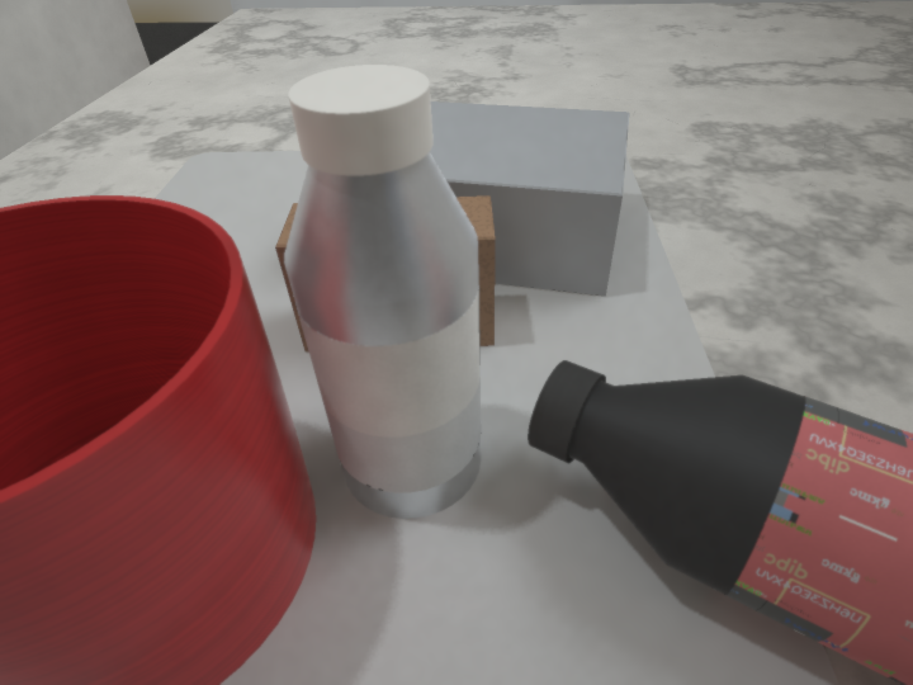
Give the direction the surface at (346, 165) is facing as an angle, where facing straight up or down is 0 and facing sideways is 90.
90°
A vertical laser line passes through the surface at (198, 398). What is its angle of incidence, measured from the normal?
90°
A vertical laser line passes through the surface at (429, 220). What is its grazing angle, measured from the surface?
25°
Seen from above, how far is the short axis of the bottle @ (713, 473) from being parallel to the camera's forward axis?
33°
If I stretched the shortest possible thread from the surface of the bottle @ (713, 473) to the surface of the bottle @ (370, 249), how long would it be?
1.7 centimeters
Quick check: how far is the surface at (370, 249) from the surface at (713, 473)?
9.7 centimeters
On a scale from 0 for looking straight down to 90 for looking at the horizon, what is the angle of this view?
48°
